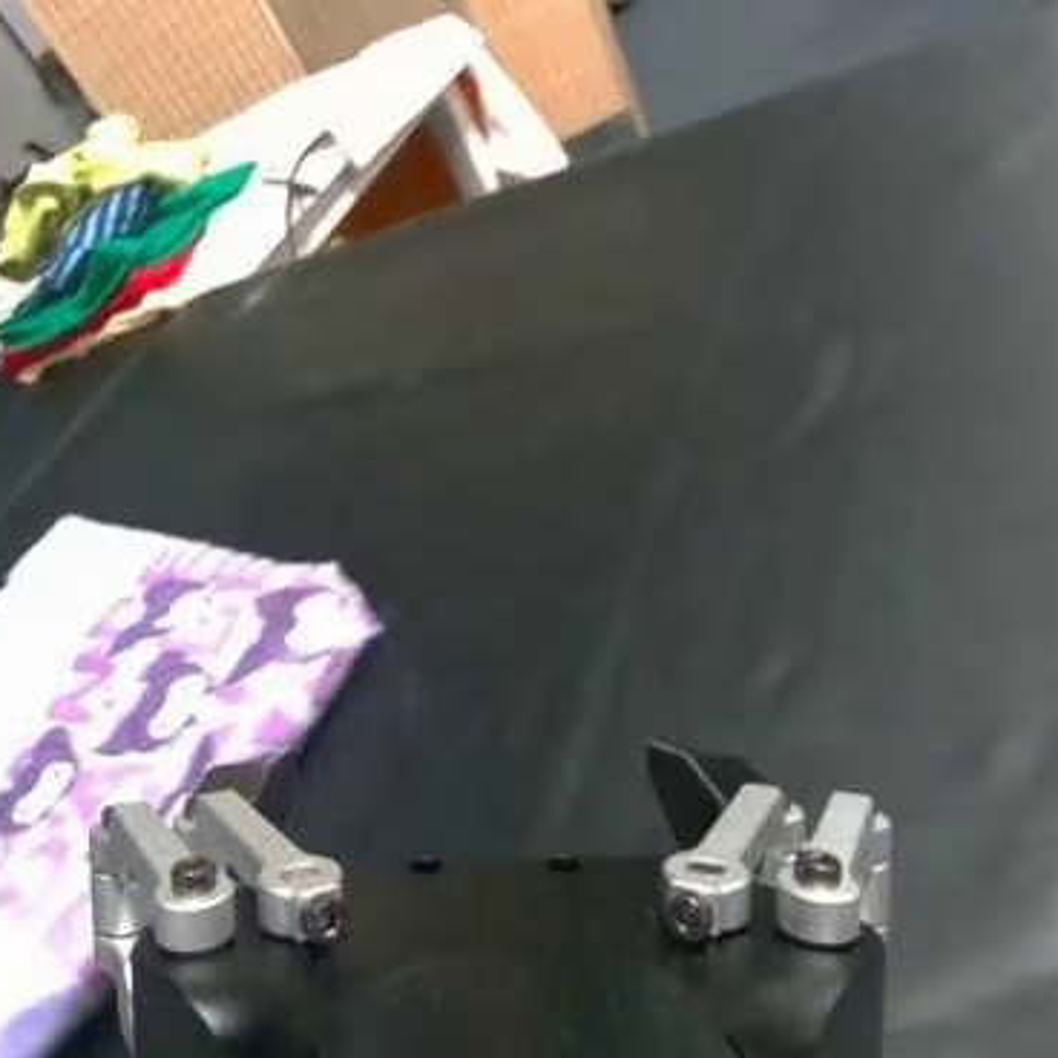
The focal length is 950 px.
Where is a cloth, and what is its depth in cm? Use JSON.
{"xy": [145, 665], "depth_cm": 36.8}
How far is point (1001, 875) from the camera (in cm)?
19.9
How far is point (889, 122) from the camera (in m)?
0.435
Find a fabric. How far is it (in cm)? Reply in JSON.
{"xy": [56, 314], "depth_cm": 89.4}
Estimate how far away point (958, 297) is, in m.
0.332
